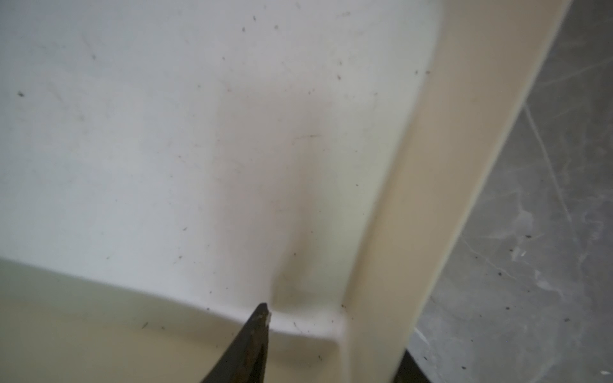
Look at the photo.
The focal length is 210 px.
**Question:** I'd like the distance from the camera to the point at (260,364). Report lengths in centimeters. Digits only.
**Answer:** 8.3

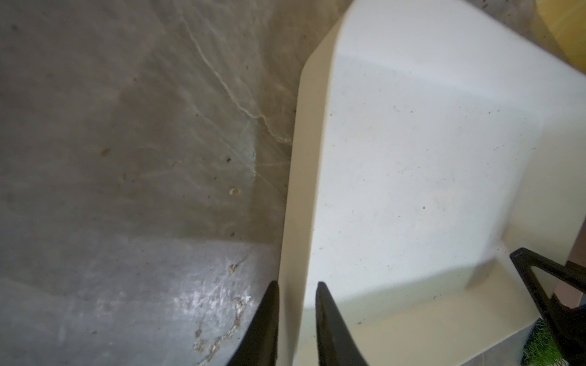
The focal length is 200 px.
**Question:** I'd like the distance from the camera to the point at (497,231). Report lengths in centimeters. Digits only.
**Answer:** 20.3

